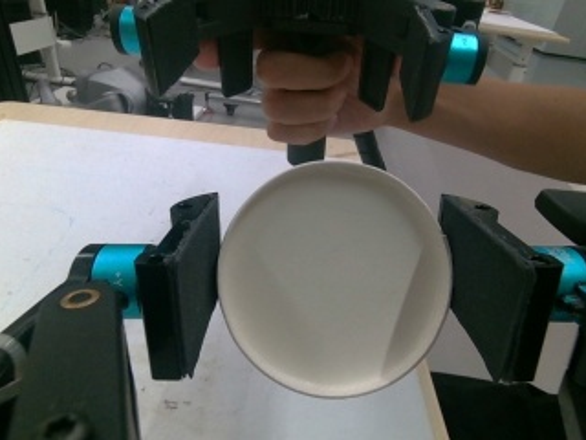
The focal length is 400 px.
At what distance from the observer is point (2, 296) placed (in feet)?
0.966

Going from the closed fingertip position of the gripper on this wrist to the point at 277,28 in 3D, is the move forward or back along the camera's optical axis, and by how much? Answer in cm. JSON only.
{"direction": "forward", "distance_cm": 6.3}

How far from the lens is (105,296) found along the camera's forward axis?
0.068 metres

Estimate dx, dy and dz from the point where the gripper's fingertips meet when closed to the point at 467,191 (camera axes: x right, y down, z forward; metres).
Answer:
(0.808, -0.140, 1.739)

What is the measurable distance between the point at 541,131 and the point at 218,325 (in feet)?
0.948

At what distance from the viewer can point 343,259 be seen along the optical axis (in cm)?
9.7

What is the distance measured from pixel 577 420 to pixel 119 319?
8.0 cm

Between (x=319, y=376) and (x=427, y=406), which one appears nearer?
(x=319, y=376)

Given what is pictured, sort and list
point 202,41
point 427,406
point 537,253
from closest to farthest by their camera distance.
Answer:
point 537,253 → point 202,41 → point 427,406

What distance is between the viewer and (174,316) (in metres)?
0.076

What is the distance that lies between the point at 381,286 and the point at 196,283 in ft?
0.142

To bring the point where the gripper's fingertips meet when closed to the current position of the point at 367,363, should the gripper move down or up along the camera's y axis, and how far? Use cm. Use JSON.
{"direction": "down", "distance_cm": 2.6}

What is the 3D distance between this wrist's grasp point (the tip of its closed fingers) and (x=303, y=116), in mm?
109

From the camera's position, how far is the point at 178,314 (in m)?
0.077

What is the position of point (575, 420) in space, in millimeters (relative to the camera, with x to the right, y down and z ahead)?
(49, 35, 68)

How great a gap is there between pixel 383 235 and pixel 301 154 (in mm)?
153

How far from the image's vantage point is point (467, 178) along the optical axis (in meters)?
1.965

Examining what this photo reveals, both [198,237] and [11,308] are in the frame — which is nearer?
[198,237]

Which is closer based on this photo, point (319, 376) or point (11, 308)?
point (319, 376)

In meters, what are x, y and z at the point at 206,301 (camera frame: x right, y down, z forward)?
(-0.020, 0.019, 0.093)

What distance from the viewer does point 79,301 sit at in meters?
0.068

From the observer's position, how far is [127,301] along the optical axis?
8.2 centimetres

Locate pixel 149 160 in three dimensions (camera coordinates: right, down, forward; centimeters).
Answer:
(-17.8, -7.4, 49.3)

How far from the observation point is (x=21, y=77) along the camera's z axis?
121.1 centimetres

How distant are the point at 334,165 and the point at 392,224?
0.020m

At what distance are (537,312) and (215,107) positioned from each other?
244.1cm

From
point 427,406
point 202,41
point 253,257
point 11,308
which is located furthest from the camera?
point 11,308
